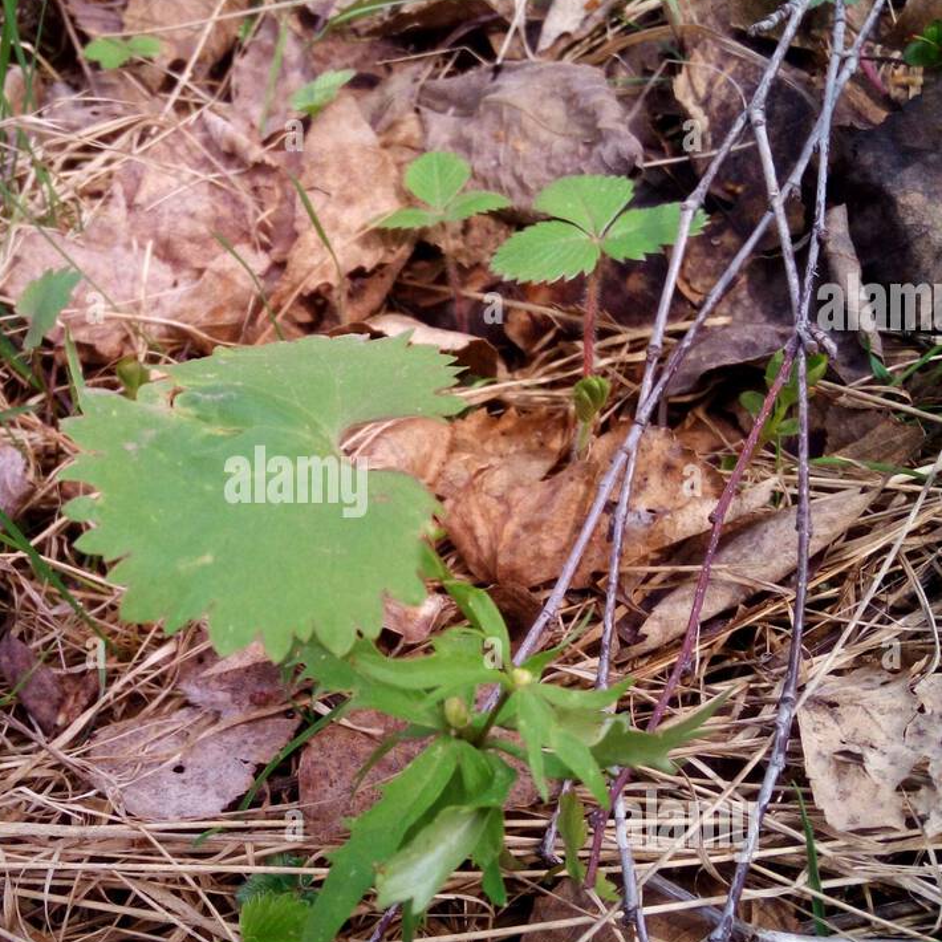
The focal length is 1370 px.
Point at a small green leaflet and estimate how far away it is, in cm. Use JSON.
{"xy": [262, 488], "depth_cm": 26.6}
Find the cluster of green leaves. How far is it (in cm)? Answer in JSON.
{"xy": [467, 758], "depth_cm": 23.8}
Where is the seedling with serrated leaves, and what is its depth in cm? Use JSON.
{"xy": [336, 614], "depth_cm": 24.9}
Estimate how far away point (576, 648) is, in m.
0.31
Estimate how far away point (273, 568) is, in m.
0.26
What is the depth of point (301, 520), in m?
0.26
